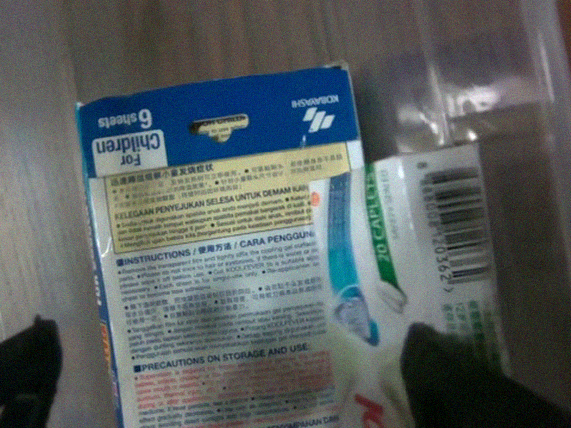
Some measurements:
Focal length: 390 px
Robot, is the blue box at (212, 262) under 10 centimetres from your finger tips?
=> yes
